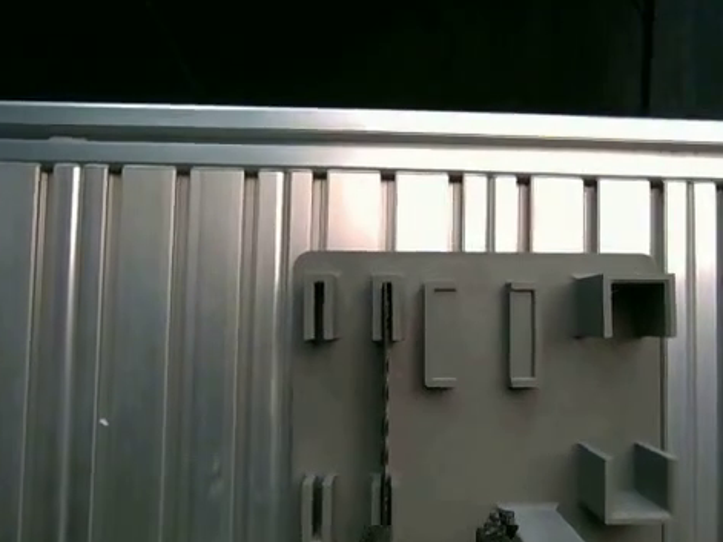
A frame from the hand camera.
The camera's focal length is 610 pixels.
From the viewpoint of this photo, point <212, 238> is 36cm away.
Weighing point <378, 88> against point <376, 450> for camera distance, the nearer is point <376, 450>.
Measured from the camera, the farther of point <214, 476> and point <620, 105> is point <620, 105>.
